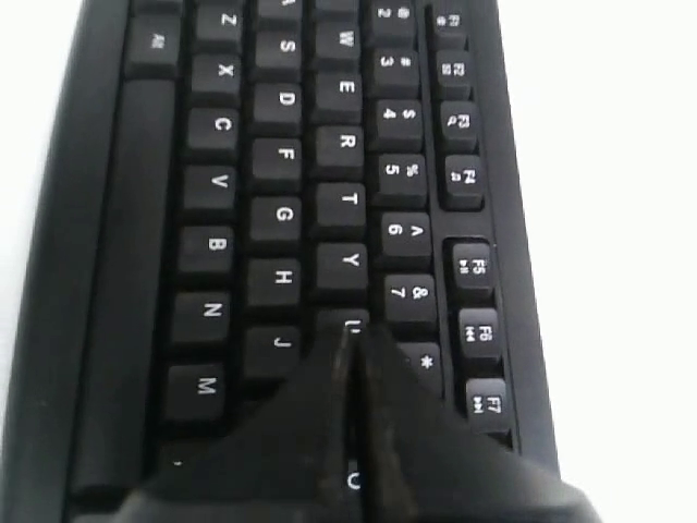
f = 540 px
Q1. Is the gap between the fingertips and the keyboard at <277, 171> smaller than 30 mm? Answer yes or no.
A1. No.

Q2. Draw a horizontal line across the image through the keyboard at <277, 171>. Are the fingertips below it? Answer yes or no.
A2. Yes.

